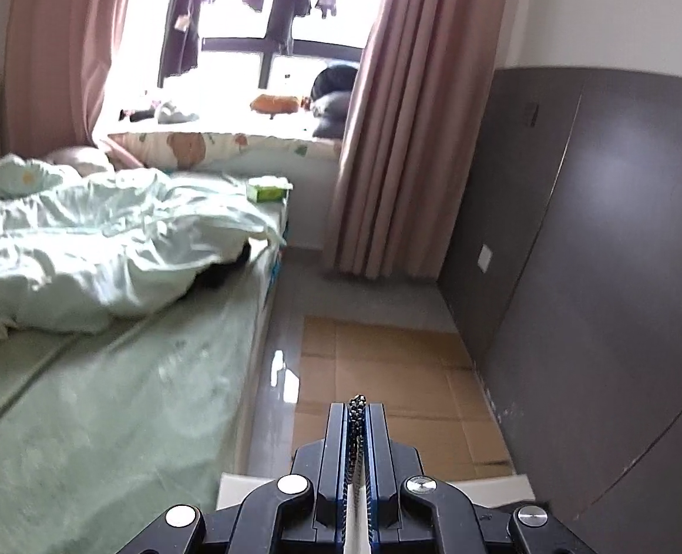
[INFO] distance from camera to the surface at (242, 33): 2.04 m
[INFO] the surface at (259, 473) compared to the surface at (294, 297), nearer: the surface at (259, 473)
[INFO] depth to the surface at (127, 288): 0.61 m
[INFO] larger camera distance the surface at (252, 513) or the surface at (510, 70): the surface at (510, 70)
[INFO] 3D dist the surface at (294, 297) to the surface at (252, 513): 1.52 m
[INFO] camera depth of the surface at (450, 210): 1.63 m
[INFO] Euclidean the surface at (450, 210)–the surface at (127, 288): 1.42 m
